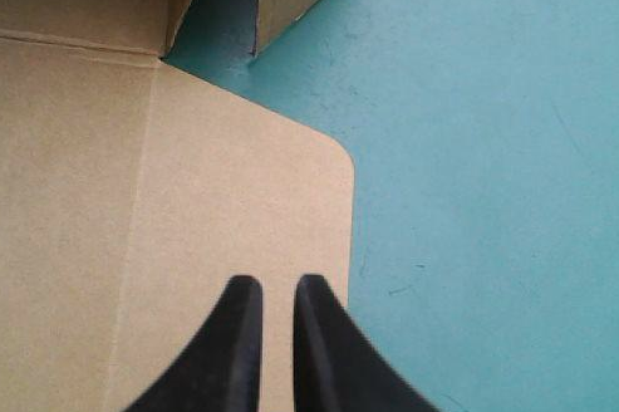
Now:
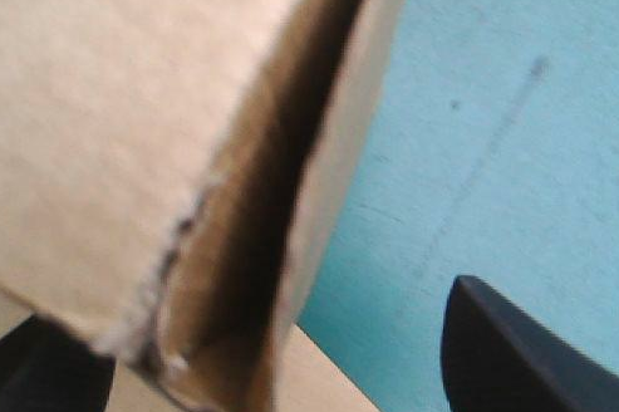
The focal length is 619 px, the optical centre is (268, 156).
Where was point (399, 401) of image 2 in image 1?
[289, 102]
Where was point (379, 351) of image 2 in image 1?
[262, 72]
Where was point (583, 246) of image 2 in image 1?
out of view
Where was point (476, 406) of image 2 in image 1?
on the gripper
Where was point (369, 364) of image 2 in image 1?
[258, 84]
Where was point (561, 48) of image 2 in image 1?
out of view
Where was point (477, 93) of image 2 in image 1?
out of view
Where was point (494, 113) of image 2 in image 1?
out of view
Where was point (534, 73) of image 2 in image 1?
out of view
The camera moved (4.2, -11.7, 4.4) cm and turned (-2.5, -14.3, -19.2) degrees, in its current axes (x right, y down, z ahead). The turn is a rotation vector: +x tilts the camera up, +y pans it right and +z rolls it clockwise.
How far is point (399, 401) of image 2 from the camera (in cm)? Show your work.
Match in image 1: (289, 102)
Lens distortion: small
Without the rotation = (289, 102) rotated by (2.5, 14.3, 19.2) degrees = (468, 109)
Parallax in y = 109 - 401 = -292 px
Pixels from centre = 109 - 156 = -47 px
Depth = (focal length × move down - pixels from centre × move ahead) / parallax = (619 × (-11.7) - (-47) × 4.4) / (-292) = (-7242.3 - (-206.8)) / (-292) = -7035.5 / (-292) = 24.1 cm
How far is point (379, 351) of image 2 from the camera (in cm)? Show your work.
Match in image 1: (262, 72)
Lens distortion: small
Without the rotation = (262, 72) rotated by (2.5, 14.3, 19.2) degrees = (451, 71)
Parallax in y = 71 - 351 = -280 px
Pixels from centre = 71 - 156 = -85 px
Depth = (focal length × move down - pixels from centre × move ahead) / parallax = (619 × (-11.7) - (-85) × 4.4) / (-280) = (-7242.3 - (-374)) / (-280) = -6868.3 / (-280) = 24.5 cm
